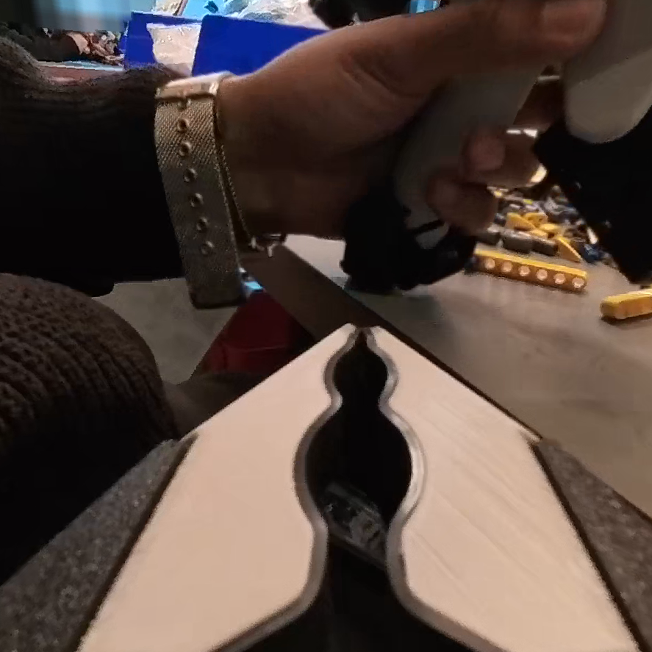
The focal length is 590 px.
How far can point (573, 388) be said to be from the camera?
0.569 ft

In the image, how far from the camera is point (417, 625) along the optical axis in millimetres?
67

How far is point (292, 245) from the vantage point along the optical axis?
0.297 m

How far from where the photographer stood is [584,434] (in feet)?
0.492

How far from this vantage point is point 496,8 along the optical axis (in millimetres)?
173
